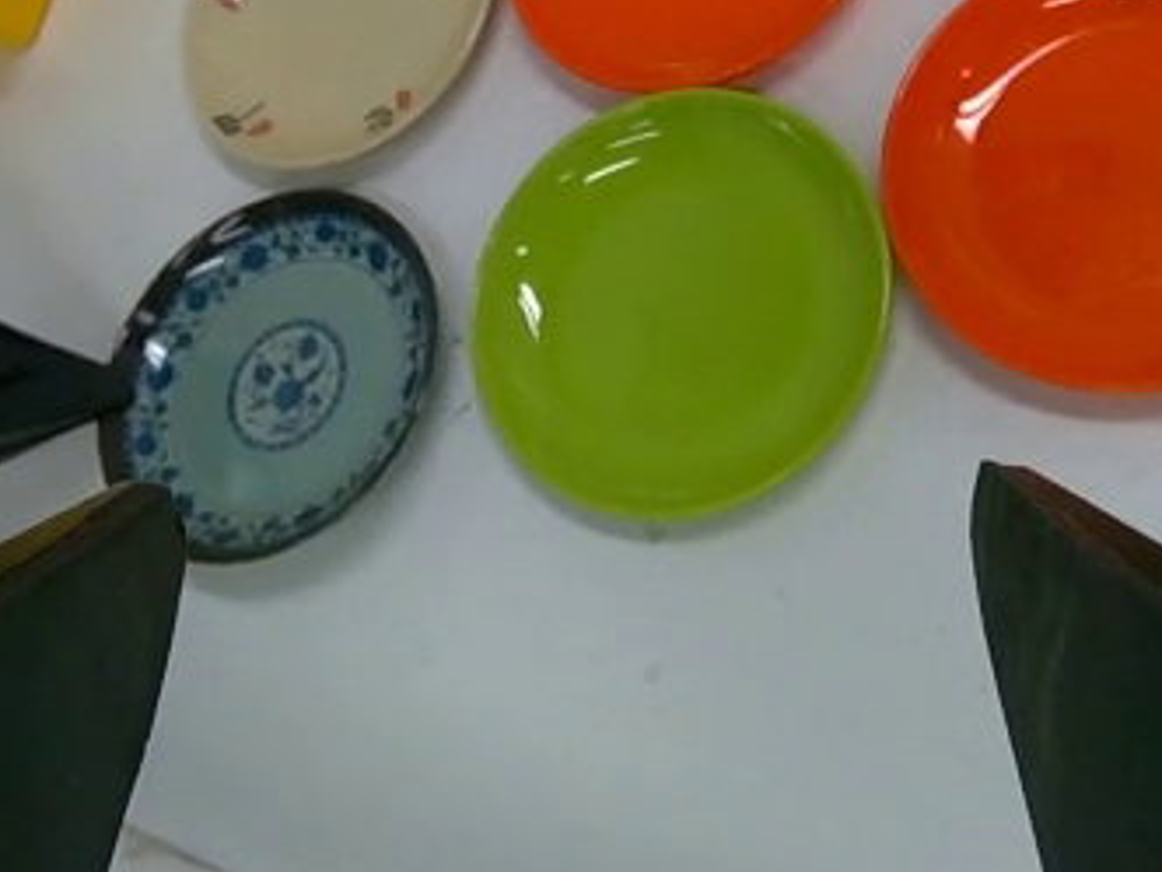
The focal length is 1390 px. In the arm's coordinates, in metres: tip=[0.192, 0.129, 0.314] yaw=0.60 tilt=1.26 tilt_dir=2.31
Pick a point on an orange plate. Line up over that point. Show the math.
Orange plate: pixel (1142, 159)
Spot straight below the gripper: (997, 711)
Error right in the image ≈ 0.062 m
Error up in the image ≈ 0.160 m
Image right, in the arm's axes = (cos(yaw), sin(yaw)) = (cos(0.60), sin(0.60)) = (0.825, 0.565)
Image up, in the arm's axes = (-sin(yaw), cos(yaw)) = (-0.565, 0.825)
Move = error right × image right + error up × image up = 0.062 × (0.825, 0.565) + 0.160 × (-0.565, 0.825) = (-0.039, 0.167) m
Goal = tip + move = (0.192, 0.129) + (-0.039, 0.167) = (0.153, 0.296) m
Distance to move = √((-0.039)² + 0.167²) = 0.171 m
Lined up to begin with (within 0.02 m)? 0.171 ≥ 0.02, so no
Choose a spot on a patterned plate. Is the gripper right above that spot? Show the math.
Patterned plate: pixel (278, 348)
Spot straight below the gripper: (997, 711)
Error right in the image ≈ -0.257 m
Error up in the image ≈ 0.145 m
Image right, in the arm's axes = (cos(yaw), sin(yaw)) = (cos(0.60), sin(0.60)) = (0.825, 0.565)
Image up, in the arm's axes = (-sin(yaw), cos(yaw)) = (-0.565, 0.825)
Move = error right × image right + error up × image up = -0.257 × (0.825, 0.565) + 0.145 × (-0.565, 0.825) = (-0.294, -0.026) m
Goal = tip + move = (0.192, 0.129) + (-0.294, -0.026) = (-0.102, 0.103) m
Distance to move = √((-0.294)² + (-0.026)²) = 0.295 m
Lined up (within 0.02 m)? 0.295 ≥ 0.02, so no
